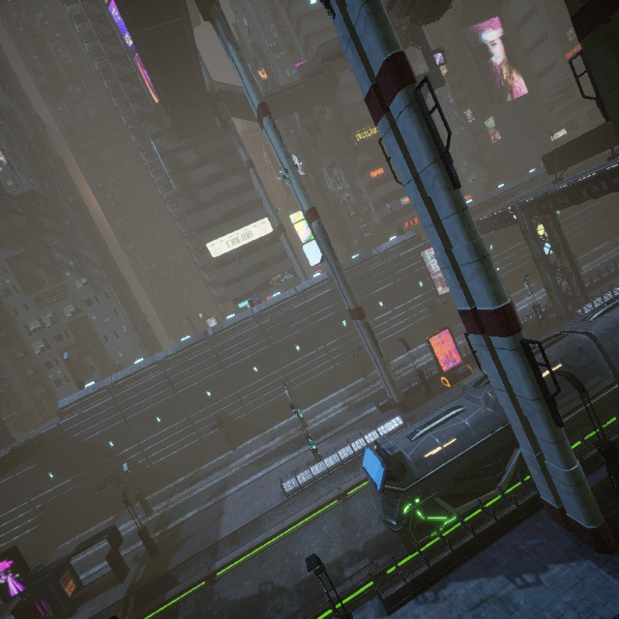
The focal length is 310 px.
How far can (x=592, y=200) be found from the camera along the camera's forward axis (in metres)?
45.6

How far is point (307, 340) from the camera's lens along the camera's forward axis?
38344 millimetres

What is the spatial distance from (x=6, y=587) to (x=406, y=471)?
1163 inches

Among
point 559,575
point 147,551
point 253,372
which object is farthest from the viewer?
point 253,372

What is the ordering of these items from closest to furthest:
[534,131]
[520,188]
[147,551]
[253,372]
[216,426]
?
[147,551]
[216,426]
[253,372]
[520,188]
[534,131]

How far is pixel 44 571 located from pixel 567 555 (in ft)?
105

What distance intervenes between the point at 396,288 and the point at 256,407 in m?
23.0

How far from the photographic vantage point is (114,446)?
34.6m

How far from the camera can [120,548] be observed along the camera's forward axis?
27312mm

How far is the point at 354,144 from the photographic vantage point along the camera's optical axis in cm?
4922

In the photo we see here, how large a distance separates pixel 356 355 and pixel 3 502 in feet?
135

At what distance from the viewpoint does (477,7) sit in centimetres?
5291

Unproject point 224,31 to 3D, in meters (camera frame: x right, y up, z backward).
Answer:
(-6.58, 21.60, -24.05)

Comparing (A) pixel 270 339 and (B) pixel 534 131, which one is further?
(B) pixel 534 131

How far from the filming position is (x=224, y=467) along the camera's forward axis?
3309 cm

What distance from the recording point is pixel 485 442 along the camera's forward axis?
49.8ft

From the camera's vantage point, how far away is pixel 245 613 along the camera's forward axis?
1716 cm

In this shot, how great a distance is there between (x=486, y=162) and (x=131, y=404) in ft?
231

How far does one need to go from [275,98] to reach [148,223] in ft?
146

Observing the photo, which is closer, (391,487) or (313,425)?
(391,487)

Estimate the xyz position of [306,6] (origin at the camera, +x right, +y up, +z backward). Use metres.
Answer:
(-0.52, 46.75, -47.72)

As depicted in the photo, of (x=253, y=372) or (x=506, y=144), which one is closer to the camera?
(x=253, y=372)

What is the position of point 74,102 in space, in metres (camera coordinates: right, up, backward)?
(-52.34, 46.29, -69.06)
